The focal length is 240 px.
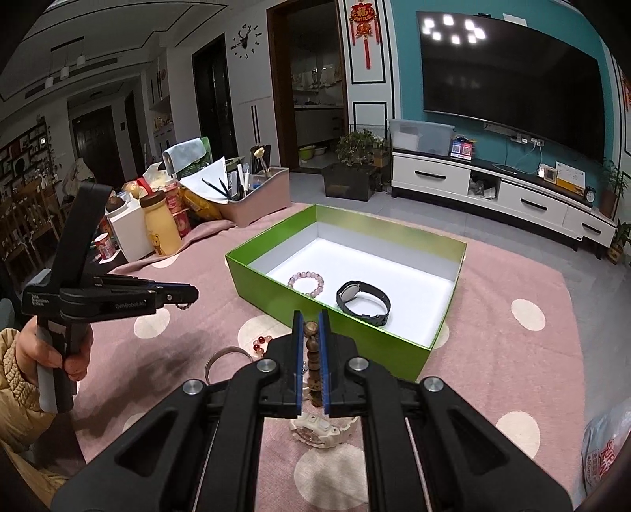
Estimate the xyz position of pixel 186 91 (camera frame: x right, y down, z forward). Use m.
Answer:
(-1.977, -2.602, 2.797)

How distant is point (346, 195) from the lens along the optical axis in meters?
1.86

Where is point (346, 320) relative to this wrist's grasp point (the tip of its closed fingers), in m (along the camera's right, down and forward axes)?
(0.030, 0.023, 0.087)

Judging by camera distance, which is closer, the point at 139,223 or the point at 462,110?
the point at 139,223

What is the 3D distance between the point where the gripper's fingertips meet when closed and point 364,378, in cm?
6.4

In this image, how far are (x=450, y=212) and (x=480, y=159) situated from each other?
0.53 m

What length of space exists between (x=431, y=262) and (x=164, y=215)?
0.52 meters

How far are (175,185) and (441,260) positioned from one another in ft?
1.96

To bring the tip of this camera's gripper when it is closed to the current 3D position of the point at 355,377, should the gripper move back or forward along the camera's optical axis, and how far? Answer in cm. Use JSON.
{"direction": "back", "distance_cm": 5.9}

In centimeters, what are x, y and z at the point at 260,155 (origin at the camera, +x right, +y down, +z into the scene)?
(-11.5, -22.3, 49.8)

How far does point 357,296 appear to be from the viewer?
0.34 m

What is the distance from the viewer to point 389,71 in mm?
1520

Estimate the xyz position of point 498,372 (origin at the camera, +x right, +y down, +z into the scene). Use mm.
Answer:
(218, 137, 197)

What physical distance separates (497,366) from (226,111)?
4122 millimetres

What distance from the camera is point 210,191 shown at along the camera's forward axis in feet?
1.70

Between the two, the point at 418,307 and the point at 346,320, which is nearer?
the point at 346,320

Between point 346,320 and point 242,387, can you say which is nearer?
point 242,387

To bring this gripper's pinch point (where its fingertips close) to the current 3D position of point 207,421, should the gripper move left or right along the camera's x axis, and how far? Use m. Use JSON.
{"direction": "left", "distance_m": 0.033}

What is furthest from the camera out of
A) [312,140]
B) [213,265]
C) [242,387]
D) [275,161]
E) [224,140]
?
[224,140]

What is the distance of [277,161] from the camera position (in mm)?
2783

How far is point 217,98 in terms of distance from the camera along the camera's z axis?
10.249 feet

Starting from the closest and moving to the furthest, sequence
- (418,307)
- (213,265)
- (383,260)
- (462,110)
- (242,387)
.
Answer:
1. (242,387)
2. (418,307)
3. (383,260)
4. (213,265)
5. (462,110)

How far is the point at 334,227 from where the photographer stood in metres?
0.44

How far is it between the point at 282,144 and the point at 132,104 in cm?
389.9

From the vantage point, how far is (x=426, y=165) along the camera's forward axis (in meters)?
1.53

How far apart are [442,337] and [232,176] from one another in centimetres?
56.5

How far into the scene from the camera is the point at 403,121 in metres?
1.48
